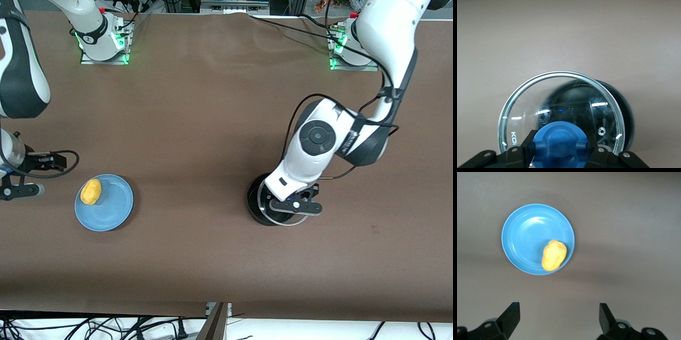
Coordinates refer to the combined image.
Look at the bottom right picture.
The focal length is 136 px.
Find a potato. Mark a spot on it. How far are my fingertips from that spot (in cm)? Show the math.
Where the fingertips would meet: at (560, 305), depth ~ 16.4 cm
Potato: at (554, 254), depth ~ 35.5 cm
Forward = object depth - fingertip depth = 35.5 - 16.4 = 19.1 cm
Right of the fingertips ~ -3.0 cm
Down from the fingertips ~ -6.4 cm
Straight-line distance = sqrt(forward**2 + right**2 + down**2) = sqrt(19.1**2 + (-3.0)**2 + (-6.4)**2) = 20.4 cm
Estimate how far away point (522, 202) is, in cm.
36.7
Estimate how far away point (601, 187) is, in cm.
37.5
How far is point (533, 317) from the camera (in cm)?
46.2
